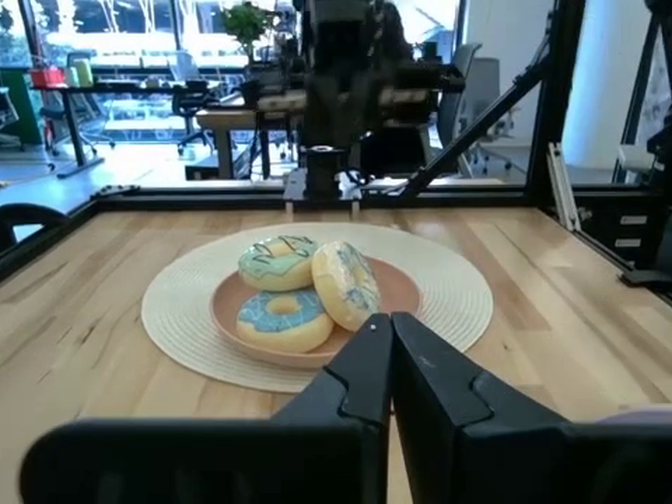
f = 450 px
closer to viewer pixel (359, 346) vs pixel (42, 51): pixel (359, 346)
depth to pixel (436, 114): 48.1 cm
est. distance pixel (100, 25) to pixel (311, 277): 442.7 cm
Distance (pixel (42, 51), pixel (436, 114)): 461.3 cm
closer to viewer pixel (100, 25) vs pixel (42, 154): pixel (100, 25)
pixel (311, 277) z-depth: 40.2 cm
